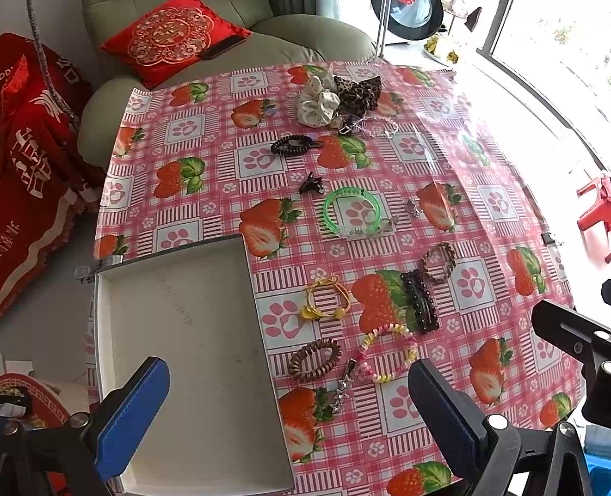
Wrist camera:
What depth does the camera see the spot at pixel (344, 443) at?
25.8 cm.
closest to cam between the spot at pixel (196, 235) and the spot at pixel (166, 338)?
The spot at pixel (166, 338).
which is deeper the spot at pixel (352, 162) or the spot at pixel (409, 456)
The spot at pixel (352, 162).
